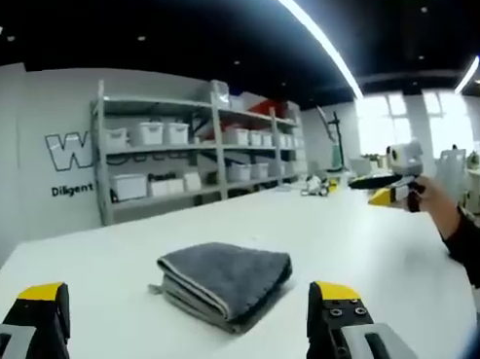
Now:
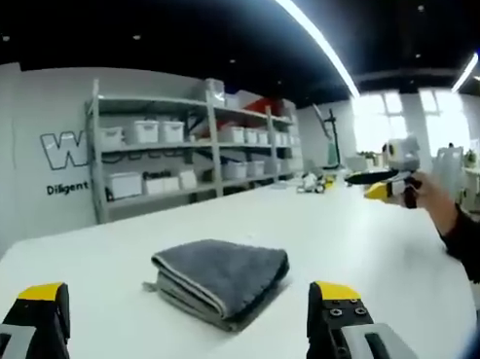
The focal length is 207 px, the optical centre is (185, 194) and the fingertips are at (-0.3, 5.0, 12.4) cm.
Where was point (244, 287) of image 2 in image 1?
[248, 290]
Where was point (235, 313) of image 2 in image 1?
[238, 316]
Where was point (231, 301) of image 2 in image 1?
[235, 304]
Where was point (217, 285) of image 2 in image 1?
[221, 288]
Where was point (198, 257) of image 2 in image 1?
[202, 260]
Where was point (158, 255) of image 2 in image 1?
[163, 258]
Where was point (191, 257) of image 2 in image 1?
[196, 259]
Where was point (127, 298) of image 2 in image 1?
[131, 299]
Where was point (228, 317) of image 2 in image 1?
[231, 319]
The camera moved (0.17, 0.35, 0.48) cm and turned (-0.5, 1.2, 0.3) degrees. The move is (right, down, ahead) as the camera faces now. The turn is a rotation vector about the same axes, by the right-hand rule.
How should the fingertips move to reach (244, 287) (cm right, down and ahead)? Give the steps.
Same point in image 1: (248, 290)
Lens distortion: too large to triangulate
Estimated depth ≈ 24.3 cm
Right of the camera ≈ 7.8 cm
Down from the camera ≈ 12.2 cm
Offset = (right, down, depth) − fingertips = (7.8, 12.2, 24.3) − (-0.3, 5.0, 12.4) = (8.1, 7.2, 11.9) cm
Would closing now pinch that exact spot? no
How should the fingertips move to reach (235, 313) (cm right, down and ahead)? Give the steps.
Same point in image 1: (238, 316)
Lens distortion: too large to triangulate
Estimated depth ≈ 21.1 cm
Right of the camera ≈ 5.9 cm
Down from the camera ≈ 14.2 cm
Offset = (right, down, depth) − fingertips = (5.9, 14.2, 21.1) − (-0.3, 5.0, 12.4) = (6.2, 9.2, 8.7) cm
Would closing now pinch that exact spot? no
